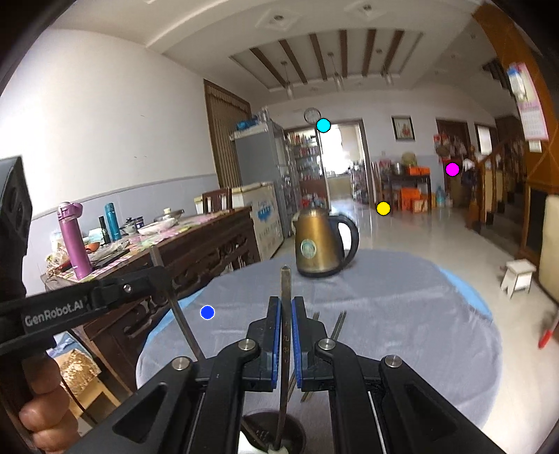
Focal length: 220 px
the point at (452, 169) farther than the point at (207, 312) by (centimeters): 288
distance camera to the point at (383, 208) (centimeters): 406
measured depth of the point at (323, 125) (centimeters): 405
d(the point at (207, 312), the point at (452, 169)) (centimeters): 527
